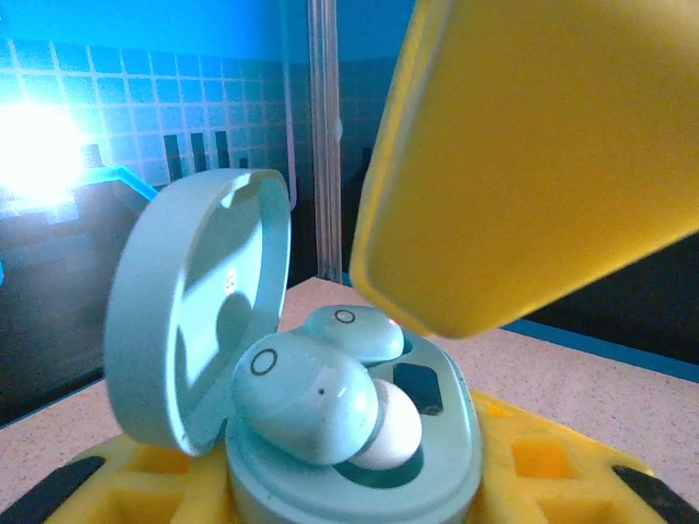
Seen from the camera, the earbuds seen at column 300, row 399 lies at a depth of 6.3 centimeters.
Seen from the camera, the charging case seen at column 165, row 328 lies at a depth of 5.5 centimeters.
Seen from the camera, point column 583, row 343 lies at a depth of 63.2 centimeters.
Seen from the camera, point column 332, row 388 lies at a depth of 6.3 centimeters.
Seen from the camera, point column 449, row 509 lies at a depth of 6.2 centimeters.
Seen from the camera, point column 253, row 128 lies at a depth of 70.6 centimeters.
